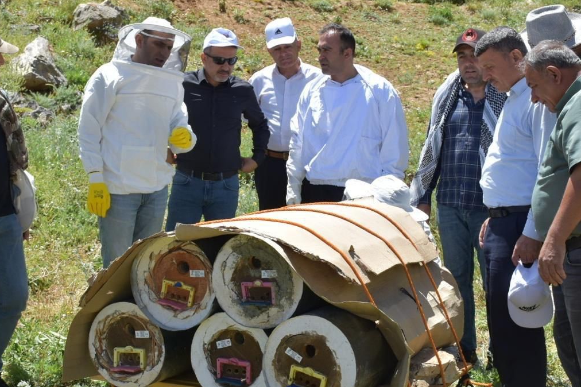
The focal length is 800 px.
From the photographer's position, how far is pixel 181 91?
207 inches

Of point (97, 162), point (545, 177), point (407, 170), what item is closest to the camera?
point (545, 177)

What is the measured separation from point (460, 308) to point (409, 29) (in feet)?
47.4

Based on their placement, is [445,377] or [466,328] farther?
[466,328]

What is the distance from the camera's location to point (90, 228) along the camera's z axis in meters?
7.29

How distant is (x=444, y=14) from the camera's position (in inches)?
715

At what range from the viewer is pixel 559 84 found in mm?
3606

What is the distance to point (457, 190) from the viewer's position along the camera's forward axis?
16.0 ft

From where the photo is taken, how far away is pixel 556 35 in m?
4.23

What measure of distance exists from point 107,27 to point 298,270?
11.8 meters

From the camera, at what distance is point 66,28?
13.3 meters

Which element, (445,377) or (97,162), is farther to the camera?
(97,162)

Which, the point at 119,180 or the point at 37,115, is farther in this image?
the point at 37,115

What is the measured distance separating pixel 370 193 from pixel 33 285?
10.5ft

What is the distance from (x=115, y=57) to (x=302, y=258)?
8.81 ft

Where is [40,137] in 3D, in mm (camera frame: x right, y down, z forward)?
(-2790, -625, 8964)

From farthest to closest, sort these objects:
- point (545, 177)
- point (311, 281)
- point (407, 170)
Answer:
1. point (407, 170)
2. point (545, 177)
3. point (311, 281)

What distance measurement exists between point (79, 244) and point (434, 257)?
4.26 m

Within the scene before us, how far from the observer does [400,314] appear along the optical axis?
3.26 metres

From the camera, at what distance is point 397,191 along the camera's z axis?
13.9 ft

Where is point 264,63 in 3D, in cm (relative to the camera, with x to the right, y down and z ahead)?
(-46, -232, 1436)

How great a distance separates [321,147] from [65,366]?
2446 mm

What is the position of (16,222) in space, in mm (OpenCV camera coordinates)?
(-1533, 162, 4501)
